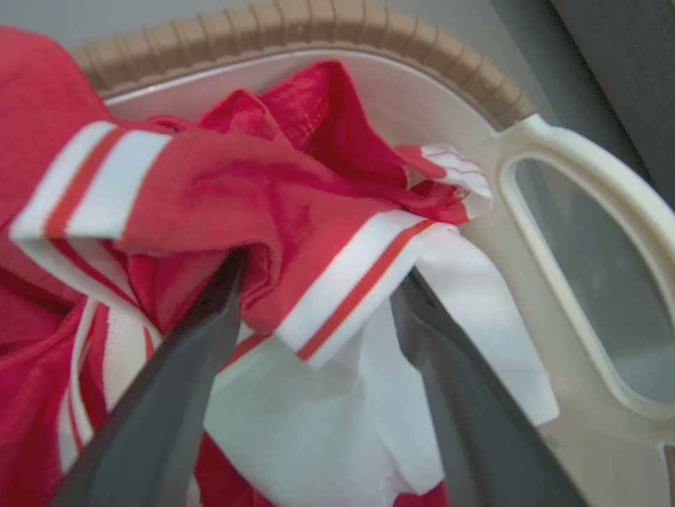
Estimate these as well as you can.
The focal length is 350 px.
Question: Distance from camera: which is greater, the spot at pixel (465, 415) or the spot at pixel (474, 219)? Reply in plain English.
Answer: I'd go with the spot at pixel (474, 219).

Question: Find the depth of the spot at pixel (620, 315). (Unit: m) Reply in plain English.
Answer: It's about 0.324m away.

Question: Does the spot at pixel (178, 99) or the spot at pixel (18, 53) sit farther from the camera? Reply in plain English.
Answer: Probably the spot at pixel (178, 99).

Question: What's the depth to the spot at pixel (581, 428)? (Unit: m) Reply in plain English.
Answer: About 0.136m.

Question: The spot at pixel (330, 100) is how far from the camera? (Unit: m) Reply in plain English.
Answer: Looks like 0.103m.

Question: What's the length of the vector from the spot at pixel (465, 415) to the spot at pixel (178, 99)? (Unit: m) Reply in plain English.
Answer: Estimated: 0.104m.

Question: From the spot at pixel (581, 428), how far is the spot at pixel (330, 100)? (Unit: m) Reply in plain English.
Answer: 0.151m or so.

